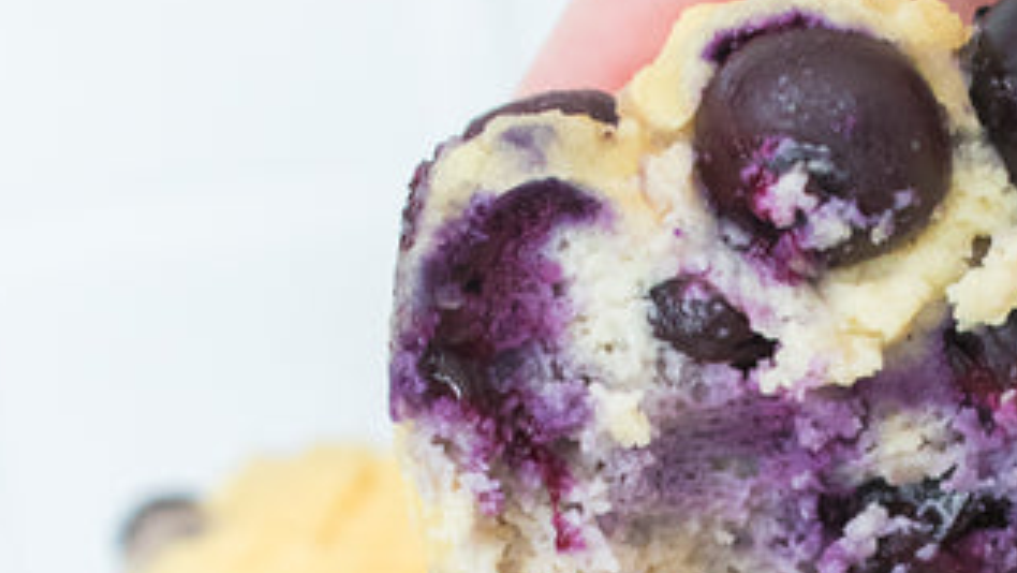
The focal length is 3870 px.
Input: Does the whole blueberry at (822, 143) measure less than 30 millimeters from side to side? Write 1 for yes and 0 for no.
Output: 1
